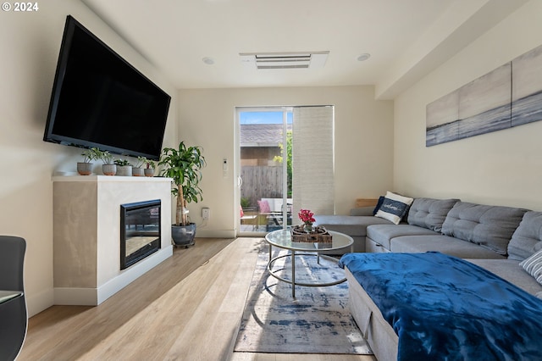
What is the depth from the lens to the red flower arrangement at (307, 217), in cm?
238.7
